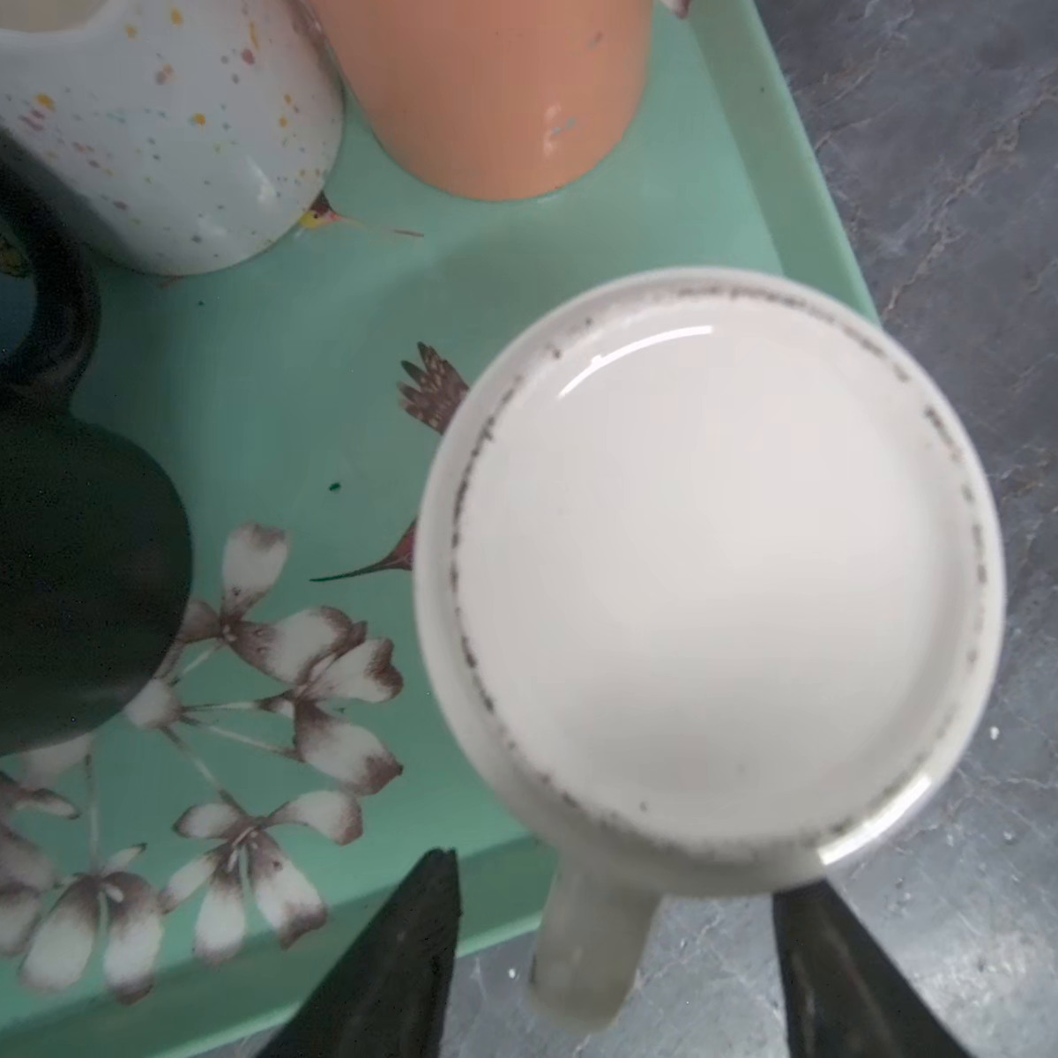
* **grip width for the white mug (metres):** 0.07
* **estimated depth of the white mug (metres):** 0.08
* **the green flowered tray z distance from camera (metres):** 0.17
